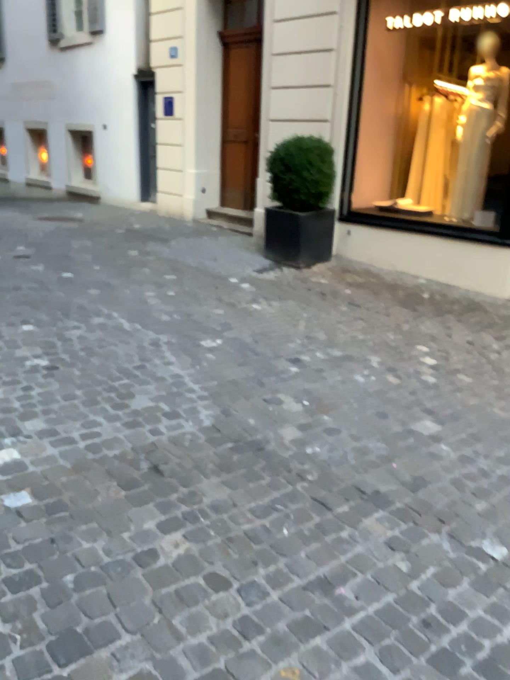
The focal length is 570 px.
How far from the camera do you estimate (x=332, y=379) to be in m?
3.61

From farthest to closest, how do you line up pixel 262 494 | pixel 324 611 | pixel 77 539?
pixel 262 494
pixel 77 539
pixel 324 611

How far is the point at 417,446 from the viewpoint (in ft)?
9.45

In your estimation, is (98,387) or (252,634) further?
(98,387)

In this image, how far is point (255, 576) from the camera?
185 cm

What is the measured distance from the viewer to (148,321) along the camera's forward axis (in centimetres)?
424

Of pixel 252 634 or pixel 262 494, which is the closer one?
pixel 252 634

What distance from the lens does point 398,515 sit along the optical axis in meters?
2.28

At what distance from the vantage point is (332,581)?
1.87 m

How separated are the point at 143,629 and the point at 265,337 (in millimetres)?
2762

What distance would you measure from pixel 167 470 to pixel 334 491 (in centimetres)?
70

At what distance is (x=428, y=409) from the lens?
3.36 meters

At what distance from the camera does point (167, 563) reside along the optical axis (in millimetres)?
1859

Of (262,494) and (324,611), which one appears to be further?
(262,494)

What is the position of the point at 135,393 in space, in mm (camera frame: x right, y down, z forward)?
(-632, 323, 3053)

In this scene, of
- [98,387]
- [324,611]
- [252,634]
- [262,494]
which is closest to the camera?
[252,634]

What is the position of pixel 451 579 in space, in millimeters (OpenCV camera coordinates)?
(676, 843, 1958)

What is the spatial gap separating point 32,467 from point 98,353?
4.33 ft

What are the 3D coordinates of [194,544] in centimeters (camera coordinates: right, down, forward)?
(-21, 73, 197)

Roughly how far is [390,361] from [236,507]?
87.1 inches

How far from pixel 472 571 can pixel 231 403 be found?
1477mm

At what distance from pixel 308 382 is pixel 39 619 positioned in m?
2.19

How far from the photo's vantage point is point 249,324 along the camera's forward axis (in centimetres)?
447
